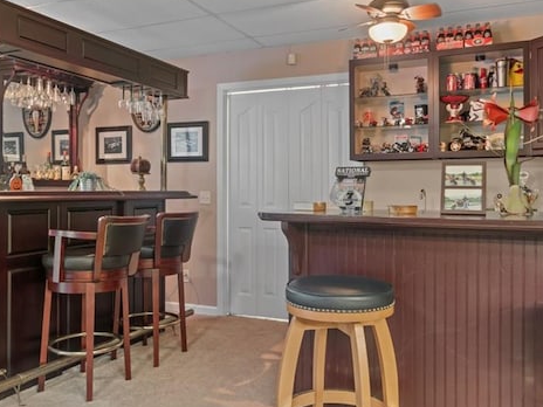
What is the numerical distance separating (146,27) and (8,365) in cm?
263

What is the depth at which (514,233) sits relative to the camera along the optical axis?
192cm

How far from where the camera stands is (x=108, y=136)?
16.5 ft

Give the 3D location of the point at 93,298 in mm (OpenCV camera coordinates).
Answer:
(-972, 519, 2639)

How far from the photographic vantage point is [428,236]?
2058mm

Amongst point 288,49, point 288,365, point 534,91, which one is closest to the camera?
point 288,365

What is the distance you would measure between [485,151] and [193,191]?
8.61ft

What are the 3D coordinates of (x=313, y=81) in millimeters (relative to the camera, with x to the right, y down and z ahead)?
(368, -1084, 4250)

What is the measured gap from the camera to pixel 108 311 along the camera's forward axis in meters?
3.48

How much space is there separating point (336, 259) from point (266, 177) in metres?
2.31

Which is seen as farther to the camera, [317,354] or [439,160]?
[439,160]

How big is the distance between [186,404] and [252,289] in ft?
6.57

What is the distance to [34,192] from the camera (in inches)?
109

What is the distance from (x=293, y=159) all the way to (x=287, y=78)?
0.73 metres

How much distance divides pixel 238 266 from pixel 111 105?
2150mm

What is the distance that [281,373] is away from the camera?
1.82 meters

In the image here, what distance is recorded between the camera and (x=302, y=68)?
4288 millimetres

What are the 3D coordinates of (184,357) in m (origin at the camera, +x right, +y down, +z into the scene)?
(-0.60, 1.06, 3.34)

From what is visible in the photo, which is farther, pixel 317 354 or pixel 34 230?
pixel 34 230

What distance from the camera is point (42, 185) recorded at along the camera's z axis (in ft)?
15.2

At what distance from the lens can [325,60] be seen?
13.8 feet

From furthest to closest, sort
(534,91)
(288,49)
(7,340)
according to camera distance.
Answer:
(288,49)
(534,91)
(7,340)

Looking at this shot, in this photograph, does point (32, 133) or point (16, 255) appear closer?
point (16, 255)
